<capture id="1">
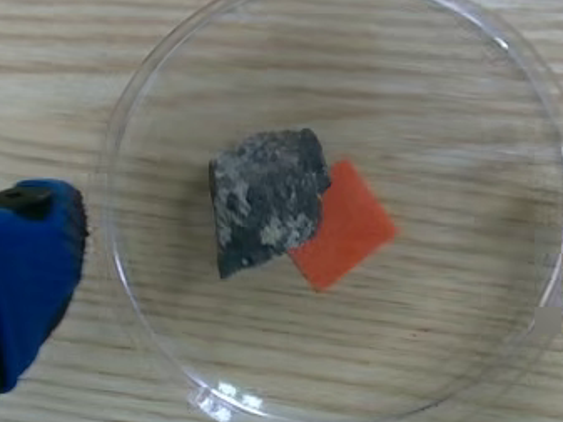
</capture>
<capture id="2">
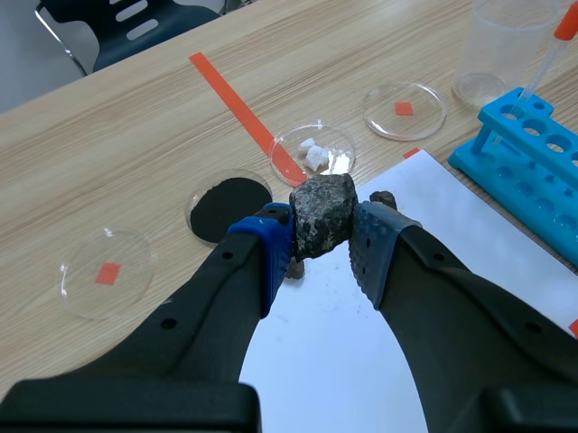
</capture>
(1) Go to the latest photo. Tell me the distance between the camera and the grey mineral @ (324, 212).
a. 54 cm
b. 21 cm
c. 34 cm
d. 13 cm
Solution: d
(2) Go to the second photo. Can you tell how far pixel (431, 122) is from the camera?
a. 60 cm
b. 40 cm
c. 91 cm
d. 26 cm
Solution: b
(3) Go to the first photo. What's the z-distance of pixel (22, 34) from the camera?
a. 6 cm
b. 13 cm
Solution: b
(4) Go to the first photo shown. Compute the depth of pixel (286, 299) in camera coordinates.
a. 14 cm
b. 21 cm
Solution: a
